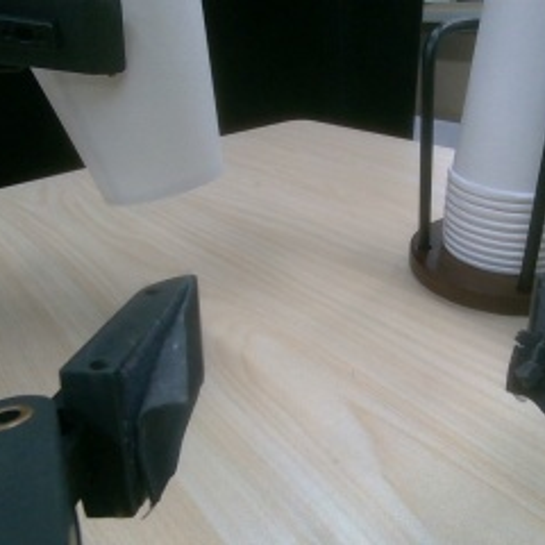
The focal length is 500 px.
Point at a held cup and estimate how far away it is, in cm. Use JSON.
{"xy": [141, 103], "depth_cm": 17.8}
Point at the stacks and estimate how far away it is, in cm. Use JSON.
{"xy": [523, 148], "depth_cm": 22.8}
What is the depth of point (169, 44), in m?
0.173
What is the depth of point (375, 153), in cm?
50.0
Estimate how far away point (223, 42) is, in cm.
113.5
